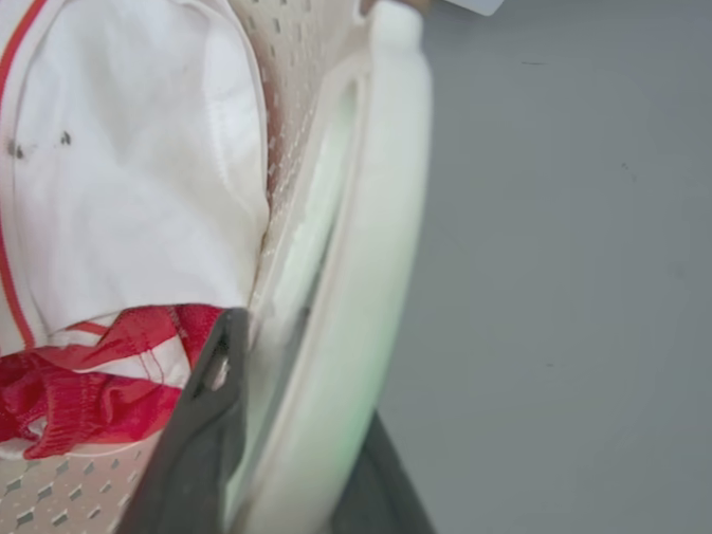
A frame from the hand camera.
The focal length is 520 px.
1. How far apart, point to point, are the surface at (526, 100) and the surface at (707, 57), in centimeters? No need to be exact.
18 cm.
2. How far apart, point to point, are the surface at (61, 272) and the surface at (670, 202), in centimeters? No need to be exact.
52 cm.
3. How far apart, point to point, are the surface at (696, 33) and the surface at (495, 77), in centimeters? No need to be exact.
20 cm.
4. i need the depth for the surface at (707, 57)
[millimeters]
538 mm.
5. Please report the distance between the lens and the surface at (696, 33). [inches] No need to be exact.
21 in.
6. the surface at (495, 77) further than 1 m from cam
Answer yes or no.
No.
